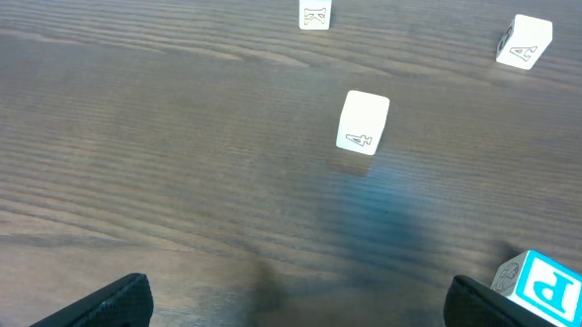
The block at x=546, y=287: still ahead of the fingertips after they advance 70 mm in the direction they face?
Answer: No
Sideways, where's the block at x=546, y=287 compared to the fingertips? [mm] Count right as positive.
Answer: 124
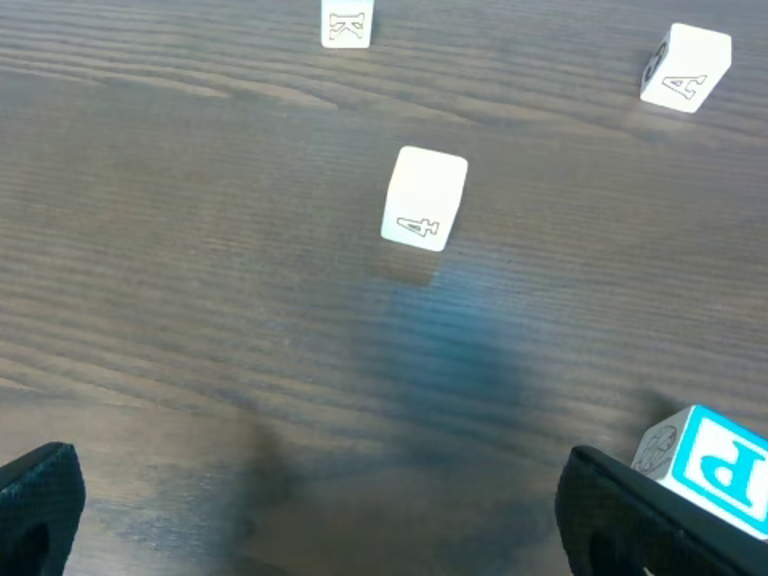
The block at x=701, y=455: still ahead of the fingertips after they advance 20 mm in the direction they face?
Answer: Yes
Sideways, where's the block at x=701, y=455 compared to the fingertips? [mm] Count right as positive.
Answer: 119
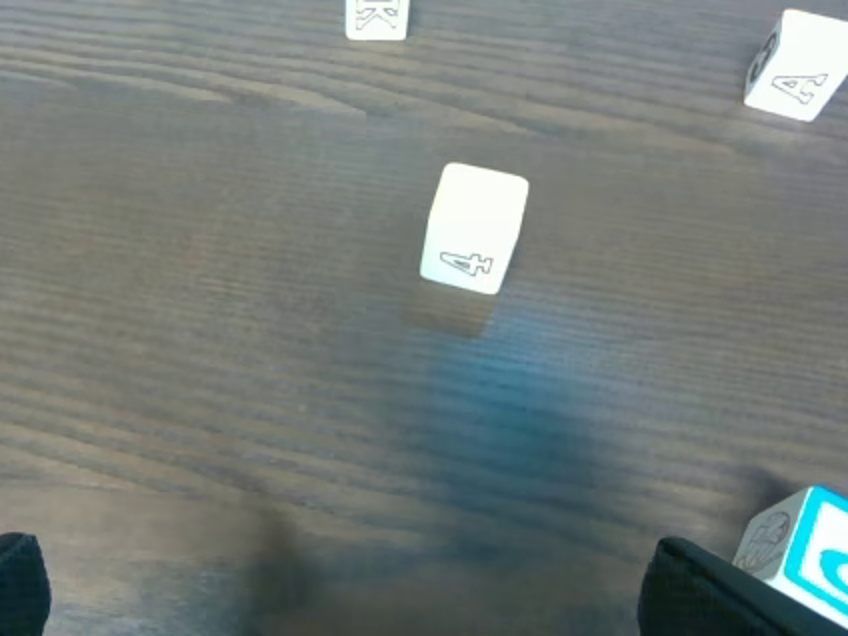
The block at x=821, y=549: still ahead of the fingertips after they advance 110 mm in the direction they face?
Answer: No
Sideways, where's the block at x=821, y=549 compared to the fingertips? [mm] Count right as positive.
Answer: 119
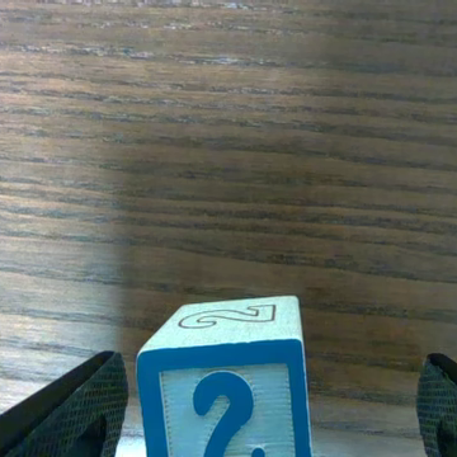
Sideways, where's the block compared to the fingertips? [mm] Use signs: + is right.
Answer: -7
